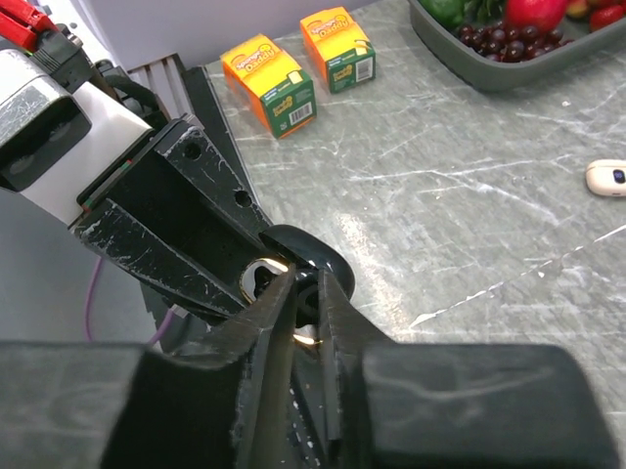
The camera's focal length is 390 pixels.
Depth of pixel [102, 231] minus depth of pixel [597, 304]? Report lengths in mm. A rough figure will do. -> -238 mm.
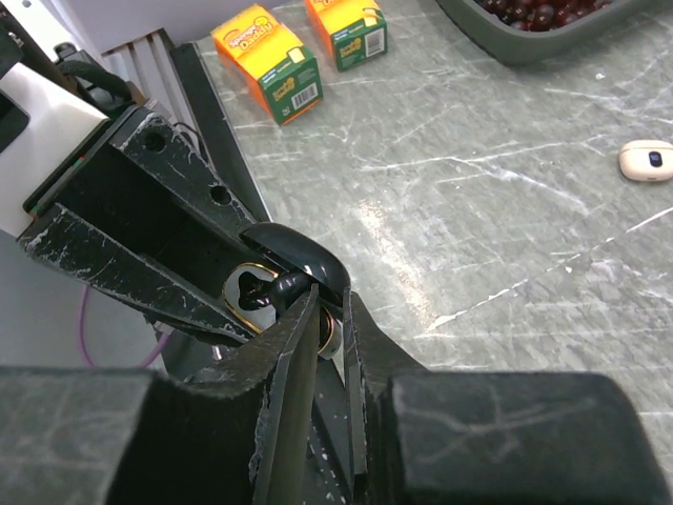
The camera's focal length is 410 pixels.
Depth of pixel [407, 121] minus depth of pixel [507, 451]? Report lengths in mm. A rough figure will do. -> 473 mm.
